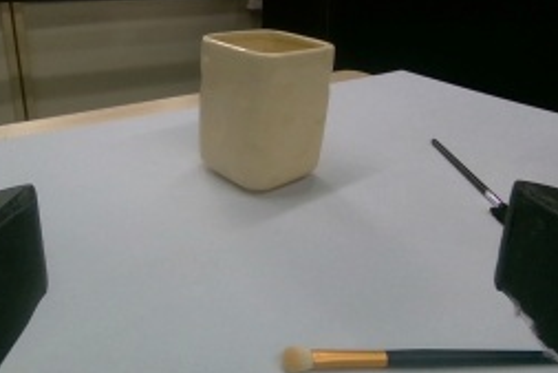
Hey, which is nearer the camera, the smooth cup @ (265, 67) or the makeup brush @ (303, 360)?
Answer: makeup brush
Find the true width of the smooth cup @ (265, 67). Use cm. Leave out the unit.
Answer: 9.9
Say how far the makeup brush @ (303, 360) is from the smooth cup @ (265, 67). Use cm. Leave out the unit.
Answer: 19.0
